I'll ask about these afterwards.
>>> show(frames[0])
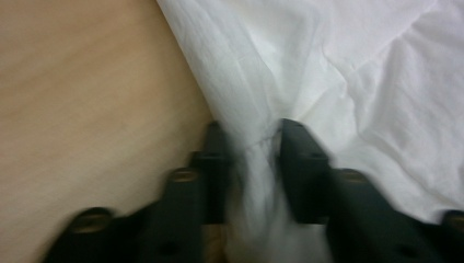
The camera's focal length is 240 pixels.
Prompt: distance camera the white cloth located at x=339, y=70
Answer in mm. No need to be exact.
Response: About 145 millimeters.

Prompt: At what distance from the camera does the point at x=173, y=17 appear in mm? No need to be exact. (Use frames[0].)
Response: About 127 millimeters.

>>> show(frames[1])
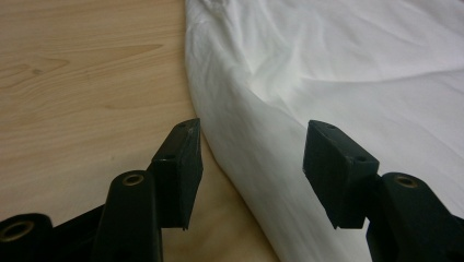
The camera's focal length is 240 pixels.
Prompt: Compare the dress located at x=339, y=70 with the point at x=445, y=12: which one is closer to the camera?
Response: The dress located at x=339, y=70.

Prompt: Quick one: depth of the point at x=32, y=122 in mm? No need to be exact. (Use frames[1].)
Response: About 152 millimeters.

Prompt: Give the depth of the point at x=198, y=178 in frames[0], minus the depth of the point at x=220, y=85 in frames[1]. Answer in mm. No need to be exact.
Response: -113 millimeters.

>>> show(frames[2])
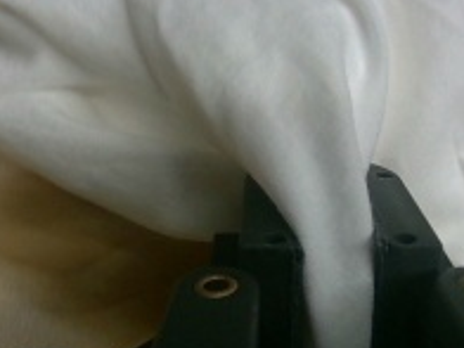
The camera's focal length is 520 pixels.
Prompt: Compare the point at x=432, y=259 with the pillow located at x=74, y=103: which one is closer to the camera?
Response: The point at x=432, y=259.

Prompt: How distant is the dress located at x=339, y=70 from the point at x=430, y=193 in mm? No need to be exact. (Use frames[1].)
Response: About 181 millimeters.

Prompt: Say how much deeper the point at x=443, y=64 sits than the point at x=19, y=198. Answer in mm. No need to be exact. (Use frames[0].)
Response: About 65 millimeters.

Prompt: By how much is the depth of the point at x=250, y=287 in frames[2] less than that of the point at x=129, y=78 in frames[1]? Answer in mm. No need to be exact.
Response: 111 millimeters.

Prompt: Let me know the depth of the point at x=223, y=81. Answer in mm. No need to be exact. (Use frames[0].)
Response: About 113 millimeters.

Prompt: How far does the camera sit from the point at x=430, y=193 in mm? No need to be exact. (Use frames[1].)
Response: About 65 millimeters.

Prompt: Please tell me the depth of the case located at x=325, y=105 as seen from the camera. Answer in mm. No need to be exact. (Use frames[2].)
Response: About 90 millimeters.

